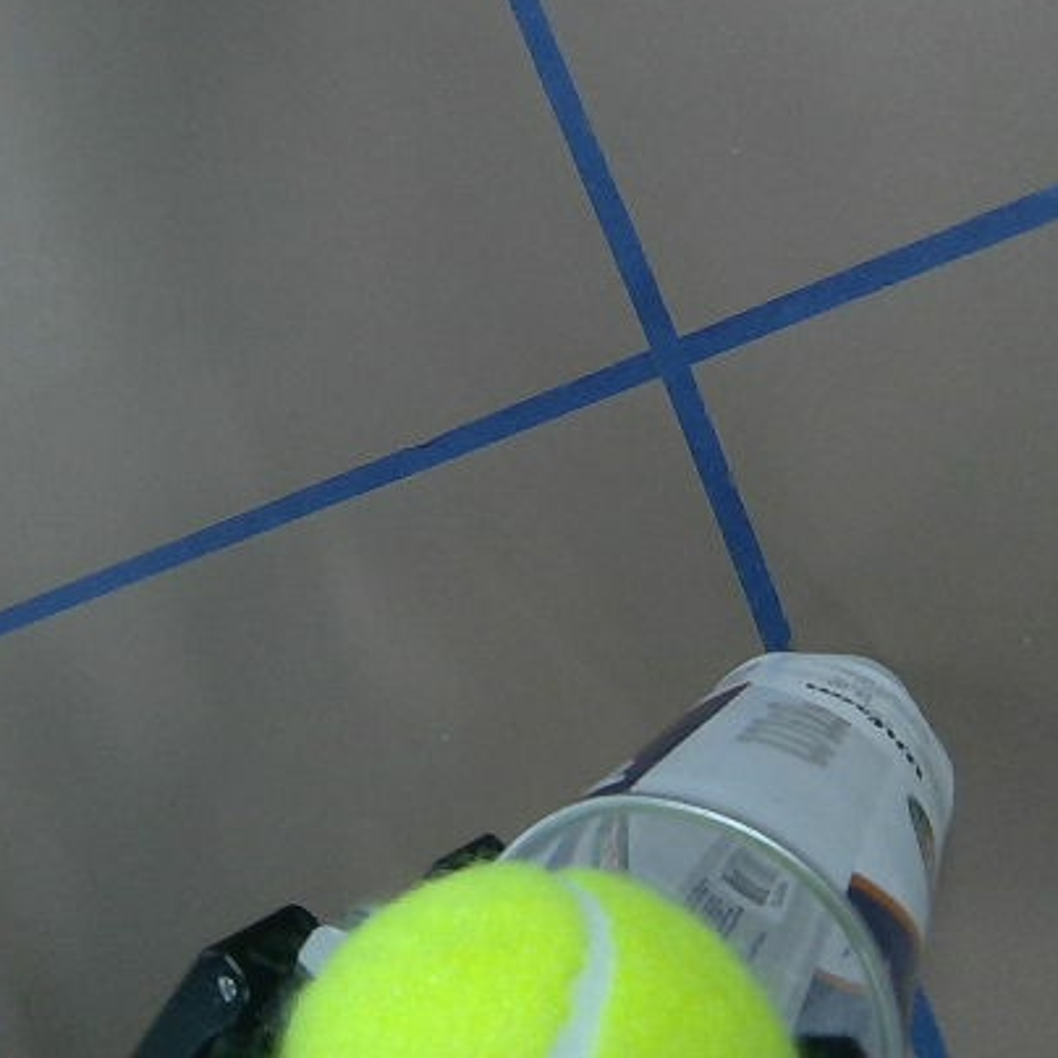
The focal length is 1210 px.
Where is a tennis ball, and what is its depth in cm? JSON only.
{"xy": [511, 959], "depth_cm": 13.8}
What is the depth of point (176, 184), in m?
0.48
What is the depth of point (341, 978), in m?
0.14
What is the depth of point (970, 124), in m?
0.37
